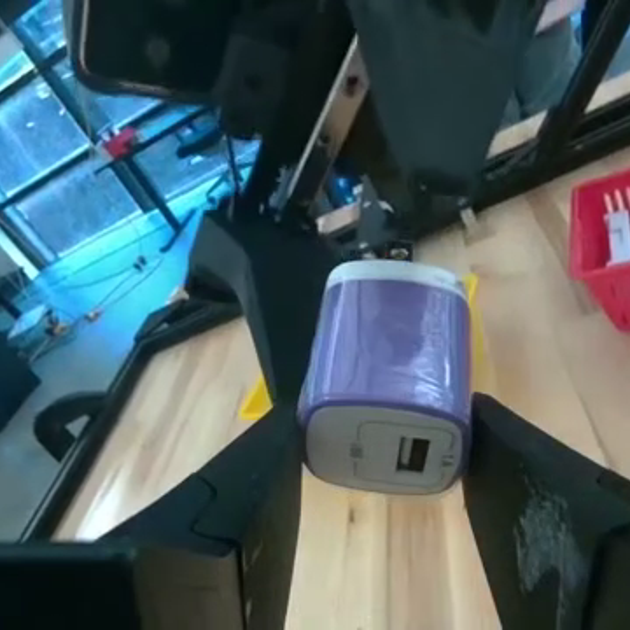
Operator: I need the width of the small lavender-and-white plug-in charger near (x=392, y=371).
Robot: 2.7 centimeters
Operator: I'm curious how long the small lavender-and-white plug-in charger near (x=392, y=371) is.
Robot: 4.2 centimeters
